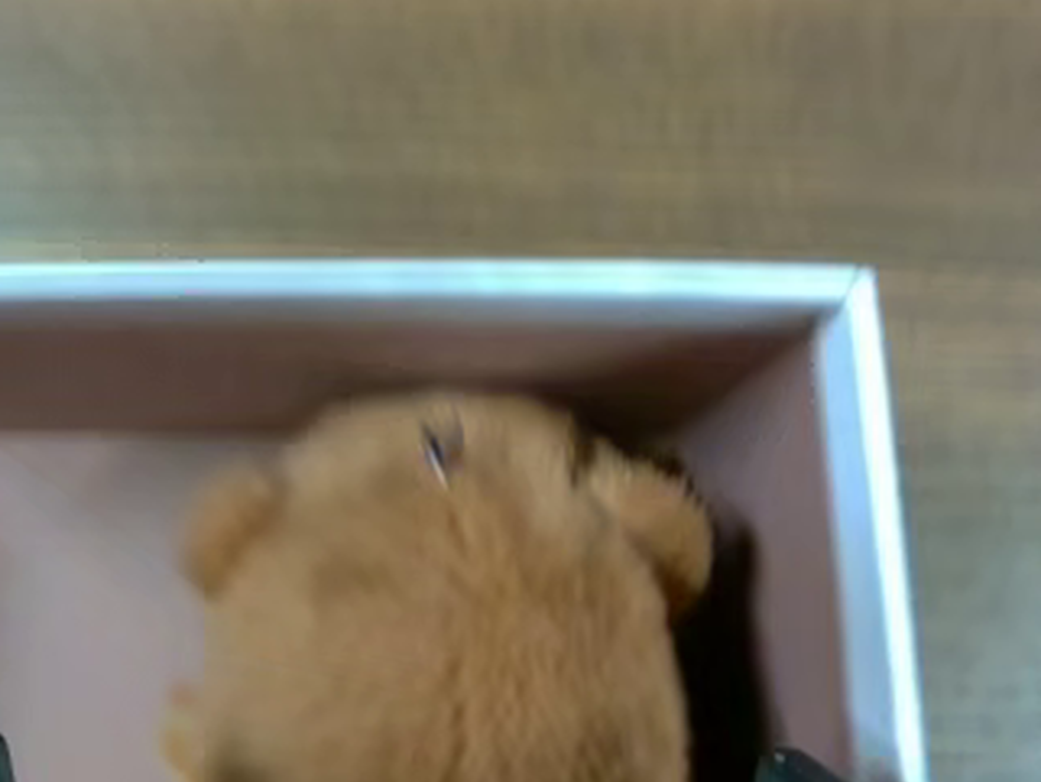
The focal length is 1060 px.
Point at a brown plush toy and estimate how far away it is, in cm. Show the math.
Position in the image: (429, 731)
Endpoints: (199, 692), (679, 692)
Apparent span = 679 - 199 = 480 px
Physical span ≈ 5.4 cm
Depth = focal length · physical span / apparent span = 1060 · 5.4 / 480 = 11.9 cm
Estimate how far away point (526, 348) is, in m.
0.136
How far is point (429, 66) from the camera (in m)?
0.219
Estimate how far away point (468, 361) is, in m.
0.143
